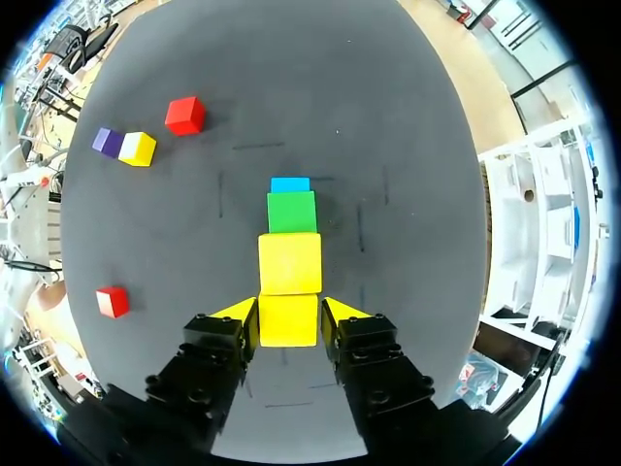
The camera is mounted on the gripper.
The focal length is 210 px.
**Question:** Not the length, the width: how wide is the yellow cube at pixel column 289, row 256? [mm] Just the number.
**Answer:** 30

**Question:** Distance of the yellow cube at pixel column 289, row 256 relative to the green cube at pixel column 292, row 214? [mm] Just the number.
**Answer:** 38

